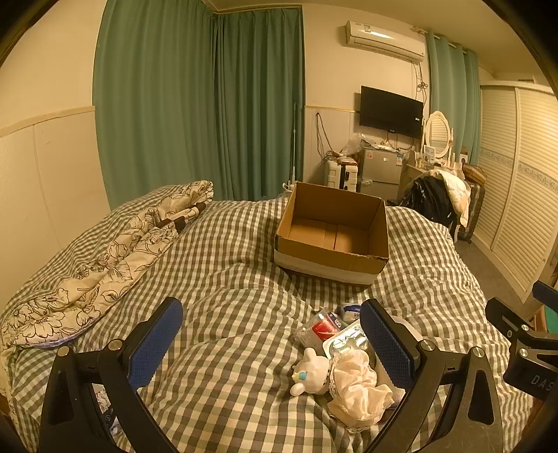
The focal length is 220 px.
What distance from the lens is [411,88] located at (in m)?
1.496

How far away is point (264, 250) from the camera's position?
484 mm

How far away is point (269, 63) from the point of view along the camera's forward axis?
1671 mm

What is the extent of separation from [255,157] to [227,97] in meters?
0.770

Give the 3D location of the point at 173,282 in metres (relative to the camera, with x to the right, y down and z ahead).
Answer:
(-0.218, 0.097, 0.442)

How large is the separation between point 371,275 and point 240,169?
2156mm

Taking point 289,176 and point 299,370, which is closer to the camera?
point 299,370

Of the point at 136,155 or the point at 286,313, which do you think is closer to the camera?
the point at 286,313

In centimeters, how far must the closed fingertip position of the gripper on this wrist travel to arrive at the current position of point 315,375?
12.6

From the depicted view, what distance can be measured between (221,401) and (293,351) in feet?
0.395

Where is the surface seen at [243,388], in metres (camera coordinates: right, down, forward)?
(-0.028, 0.156, 0.183)

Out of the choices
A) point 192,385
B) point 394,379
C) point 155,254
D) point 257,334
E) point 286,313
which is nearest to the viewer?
point 394,379

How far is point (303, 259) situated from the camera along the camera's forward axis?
40.4cm

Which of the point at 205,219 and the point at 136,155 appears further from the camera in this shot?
the point at 136,155

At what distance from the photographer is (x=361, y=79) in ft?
5.225

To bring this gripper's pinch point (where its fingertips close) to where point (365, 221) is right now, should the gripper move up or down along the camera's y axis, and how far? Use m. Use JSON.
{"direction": "up", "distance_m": 0.080}

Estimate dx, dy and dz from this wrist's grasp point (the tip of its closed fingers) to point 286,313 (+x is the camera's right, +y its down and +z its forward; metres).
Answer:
(0.026, 0.086, 0.203)

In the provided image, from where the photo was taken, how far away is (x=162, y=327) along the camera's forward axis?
0.081 meters

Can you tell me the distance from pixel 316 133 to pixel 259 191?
905mm

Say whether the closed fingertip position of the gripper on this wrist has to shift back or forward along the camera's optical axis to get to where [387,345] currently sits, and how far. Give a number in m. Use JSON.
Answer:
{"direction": "back", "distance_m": 0.058}

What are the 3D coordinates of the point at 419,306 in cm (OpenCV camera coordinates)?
(26.5, 12.1, 30.1)

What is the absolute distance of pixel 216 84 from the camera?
1.792m

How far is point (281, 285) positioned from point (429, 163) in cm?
221.2

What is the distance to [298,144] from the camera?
209.3 cm

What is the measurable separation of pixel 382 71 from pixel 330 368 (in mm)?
2537

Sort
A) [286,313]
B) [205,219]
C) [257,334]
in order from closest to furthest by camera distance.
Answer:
[257,334], [286,313], [205,219]

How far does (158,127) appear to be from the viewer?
1.100 metres
